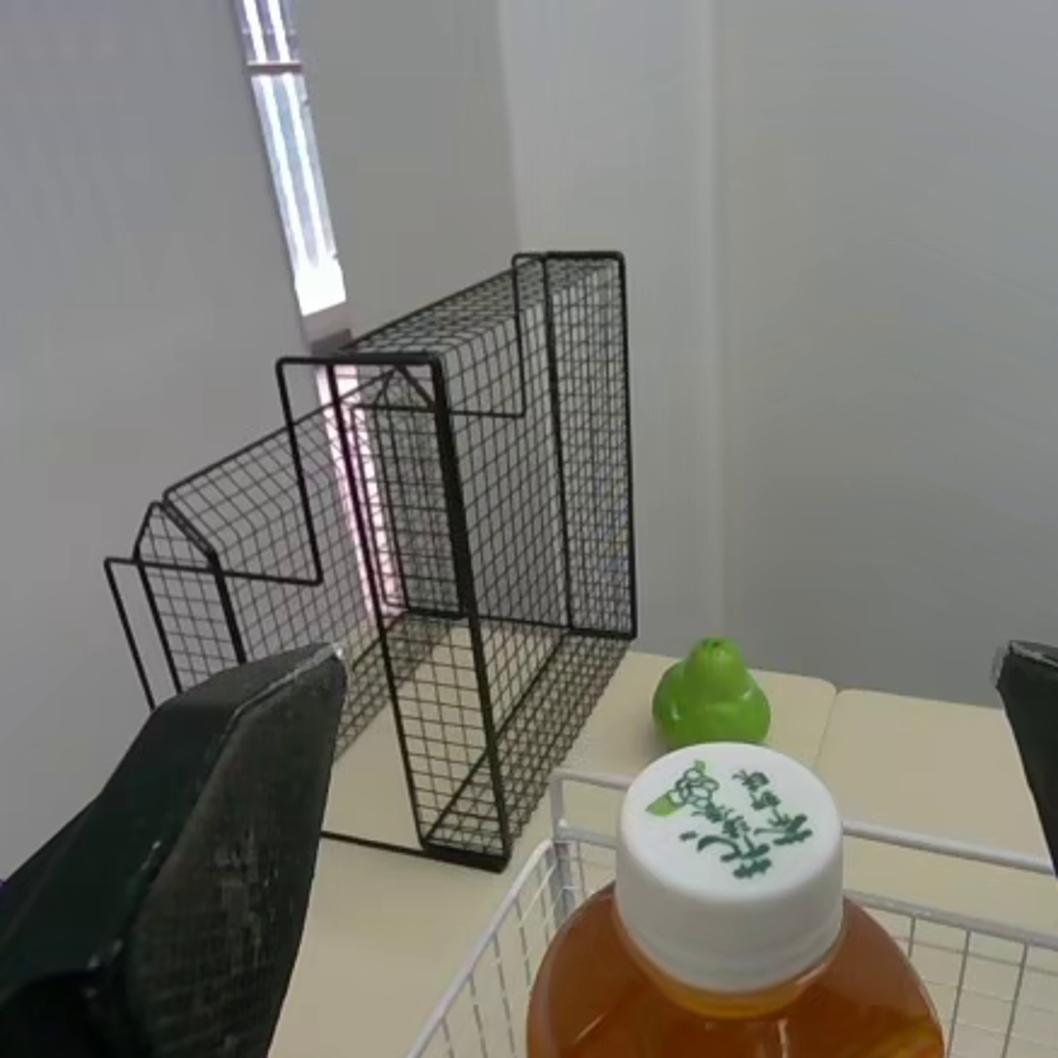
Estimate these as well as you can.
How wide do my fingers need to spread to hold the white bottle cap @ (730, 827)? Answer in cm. about 2.7 centimeters
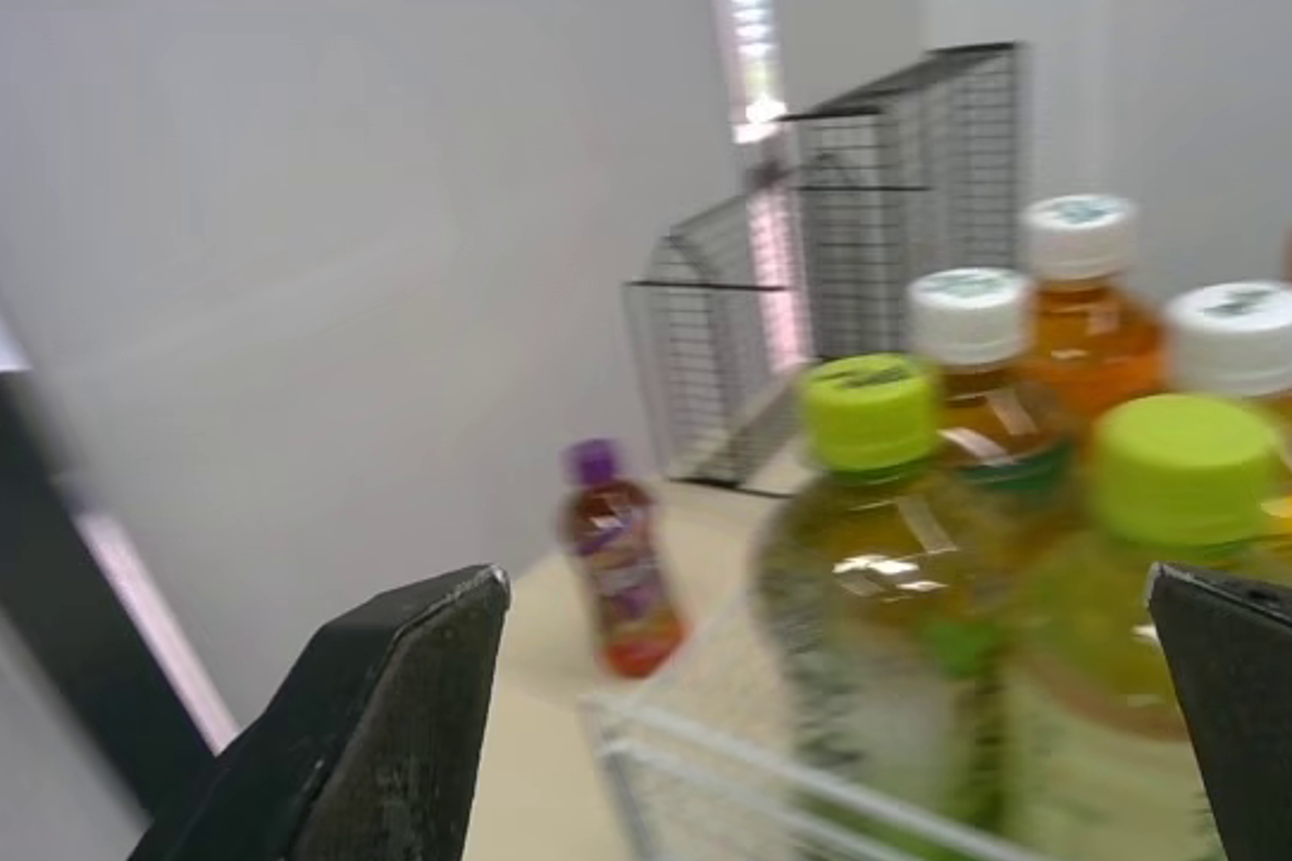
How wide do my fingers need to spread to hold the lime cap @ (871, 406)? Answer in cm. about 2.8 centimeters
